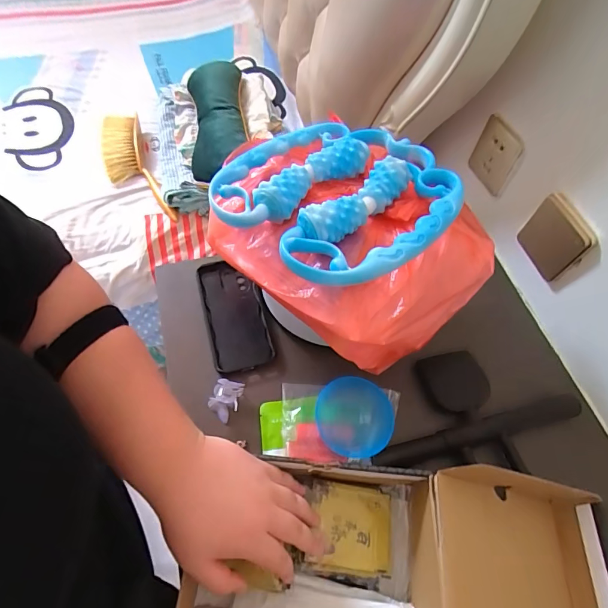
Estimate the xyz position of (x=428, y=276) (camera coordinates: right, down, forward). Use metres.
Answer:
(0.115, -0.025, 0.361)

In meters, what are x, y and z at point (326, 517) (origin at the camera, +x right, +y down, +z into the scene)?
(0.021, 0.202, 0.367)

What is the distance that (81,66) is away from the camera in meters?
1.171

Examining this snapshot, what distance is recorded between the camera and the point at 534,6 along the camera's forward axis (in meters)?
0.411

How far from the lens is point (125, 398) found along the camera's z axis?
29.0 centimetres

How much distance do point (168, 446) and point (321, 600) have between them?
201 millimetres

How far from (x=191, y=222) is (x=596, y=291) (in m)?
0.821

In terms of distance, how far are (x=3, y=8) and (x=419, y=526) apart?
1772mm

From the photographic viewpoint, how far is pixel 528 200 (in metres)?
0.565

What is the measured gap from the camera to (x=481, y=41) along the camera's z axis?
433mm

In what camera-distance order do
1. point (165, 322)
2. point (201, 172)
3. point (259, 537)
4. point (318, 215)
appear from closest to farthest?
1. point (259, 537)
2. point (318, 215)
3. point (165, 322)
4. point (201, 172)

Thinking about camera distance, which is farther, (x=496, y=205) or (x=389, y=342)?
(x=496, y=205)

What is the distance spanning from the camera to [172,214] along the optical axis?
0.857 meters

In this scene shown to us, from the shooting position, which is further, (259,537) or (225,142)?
(225,142)

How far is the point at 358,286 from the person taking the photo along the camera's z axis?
35.9cm

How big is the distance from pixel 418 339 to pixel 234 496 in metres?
0.218

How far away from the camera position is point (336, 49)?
781 mm

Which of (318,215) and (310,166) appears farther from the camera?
(310,166)

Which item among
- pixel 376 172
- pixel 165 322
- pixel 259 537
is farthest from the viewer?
pixel 165 322

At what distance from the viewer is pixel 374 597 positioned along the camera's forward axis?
353 millimetres

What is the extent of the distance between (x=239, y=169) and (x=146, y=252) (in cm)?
50.9

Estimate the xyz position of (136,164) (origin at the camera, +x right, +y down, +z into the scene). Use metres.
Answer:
(-0.391, -0.324, 0.904)

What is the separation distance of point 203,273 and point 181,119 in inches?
23.48
